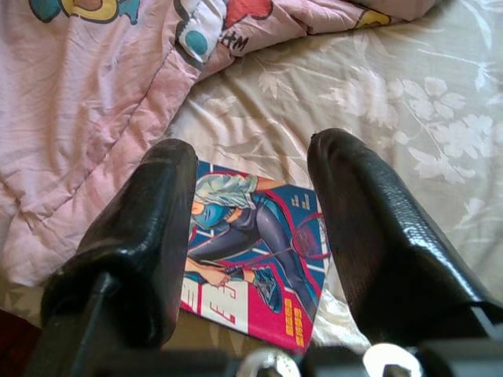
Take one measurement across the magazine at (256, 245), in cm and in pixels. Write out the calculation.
Physical span ≈ 14.6 cm
Opposite edges: (237, 329), (271, 180)
Apparent span = √((271 − 237)² + (329 − 180)²) = 153 px
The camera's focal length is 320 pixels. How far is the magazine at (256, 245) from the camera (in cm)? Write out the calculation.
Depth = focal length × physical span ÷ apparent span = 320 × 14.6 ÷ 153 = 30.5 cm
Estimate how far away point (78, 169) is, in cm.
32.3
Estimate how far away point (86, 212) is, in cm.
31.0
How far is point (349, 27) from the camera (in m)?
0.44
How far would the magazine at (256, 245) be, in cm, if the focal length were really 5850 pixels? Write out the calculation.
Depth = focal length × physical span ÷ apparent span = 5850 × 14.6 ÷ 153 = 558.2 cm
